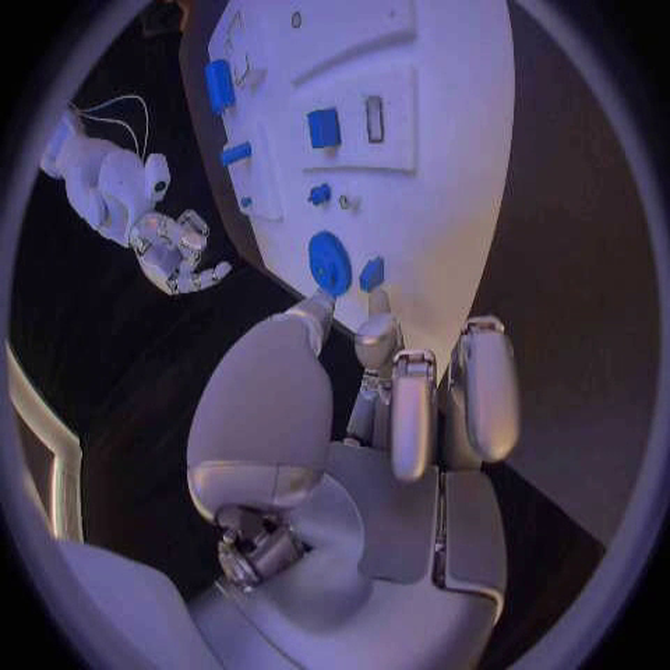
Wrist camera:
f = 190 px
The distance from the camera to the point at 324,271 comes out to 10 in.
From the lens, the point at 479,274 is about 5 in away.
The estimated depth of the point at 342,263 from the camera is 8 in.
A straight line from the point at 244,198 to the point at 342,263 would be 9 in long.
From where the picture was taken, the point at 452,151 is about 3 in away.
The image puts the point at 507,313 at a depth of 4 in.
A straight line from the point at 507,313 to the point at 448,270 would be 2 in long.
